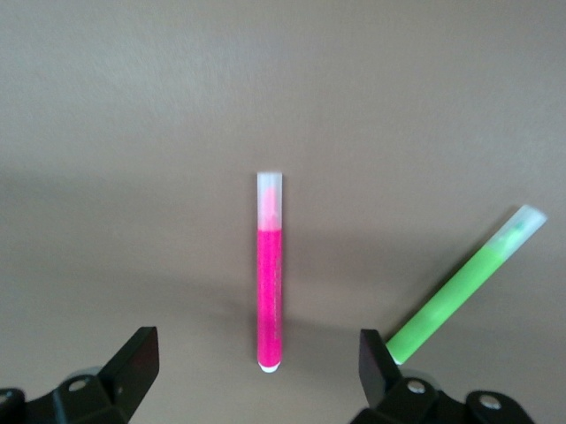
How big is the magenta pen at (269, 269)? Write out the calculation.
Physical size ≈ 13.1 cm
Edge pixels: (269, 172), (269, 372)
Size in the image = 372 − 172 = 200 px
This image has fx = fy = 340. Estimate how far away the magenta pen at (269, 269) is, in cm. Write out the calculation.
Depth = focal length × physical size ÷ size in the image = 340 × 13.1 ÷ 200 = 22.3 cm
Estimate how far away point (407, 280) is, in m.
0.225
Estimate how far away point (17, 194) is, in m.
0.225
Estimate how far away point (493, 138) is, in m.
0.210
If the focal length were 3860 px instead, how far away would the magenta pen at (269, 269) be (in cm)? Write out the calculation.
Depth = focal length × physical size ÷ size in the image = 3860 × 13.1 ÷ 200 = 252.8 cm
